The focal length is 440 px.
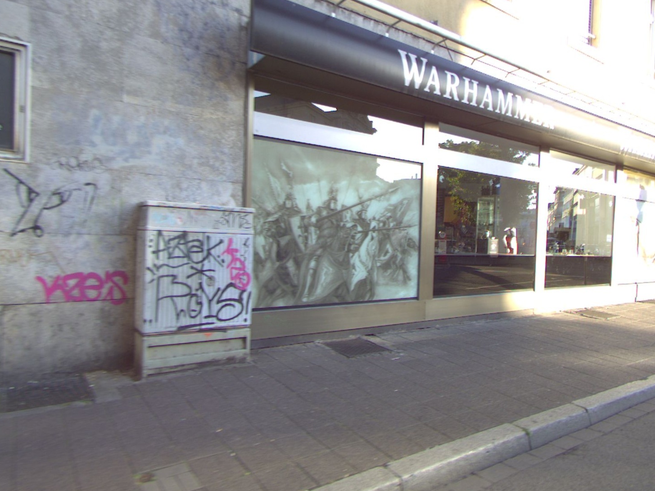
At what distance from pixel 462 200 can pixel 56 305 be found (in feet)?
47.2

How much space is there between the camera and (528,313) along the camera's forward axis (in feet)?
27.4

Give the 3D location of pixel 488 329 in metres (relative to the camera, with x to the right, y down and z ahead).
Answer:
(2.39, 1.20, 6.75)

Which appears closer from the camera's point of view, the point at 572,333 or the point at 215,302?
the point at 215,302

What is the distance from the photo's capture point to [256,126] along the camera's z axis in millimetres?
4978

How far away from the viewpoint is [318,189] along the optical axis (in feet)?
18.5

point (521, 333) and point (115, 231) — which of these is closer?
point (115, 231)

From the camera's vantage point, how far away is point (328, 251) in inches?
227

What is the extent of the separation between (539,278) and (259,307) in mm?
5849

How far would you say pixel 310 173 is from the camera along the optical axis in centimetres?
554

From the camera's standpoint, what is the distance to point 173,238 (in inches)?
165

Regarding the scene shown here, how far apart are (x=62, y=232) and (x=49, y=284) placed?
46 cm

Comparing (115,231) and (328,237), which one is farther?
(328,237)

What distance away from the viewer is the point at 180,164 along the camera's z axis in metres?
4.52

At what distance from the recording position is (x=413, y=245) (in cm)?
662

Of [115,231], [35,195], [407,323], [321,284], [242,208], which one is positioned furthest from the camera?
[407,323]

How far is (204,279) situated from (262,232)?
3.31 ft

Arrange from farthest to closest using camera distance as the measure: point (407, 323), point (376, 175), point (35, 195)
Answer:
point (407, 323), point (376, 175), point (35, 195)

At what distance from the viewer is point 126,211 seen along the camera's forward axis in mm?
4251

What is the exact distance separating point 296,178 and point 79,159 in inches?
93.5

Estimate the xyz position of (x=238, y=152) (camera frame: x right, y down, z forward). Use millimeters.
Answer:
(-985, -992, 4860)

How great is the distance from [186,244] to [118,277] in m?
0.73

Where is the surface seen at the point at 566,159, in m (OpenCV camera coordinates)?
(5.37, -1.86, 10.25)
